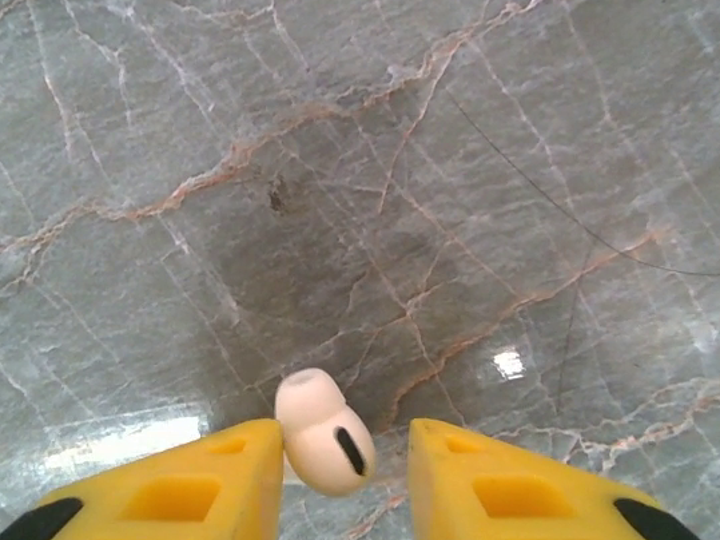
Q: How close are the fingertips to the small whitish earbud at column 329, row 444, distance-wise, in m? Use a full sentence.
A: The distance separating the small whitish earbud at column 329, row 444 from the fingertips is 0.003 metres.
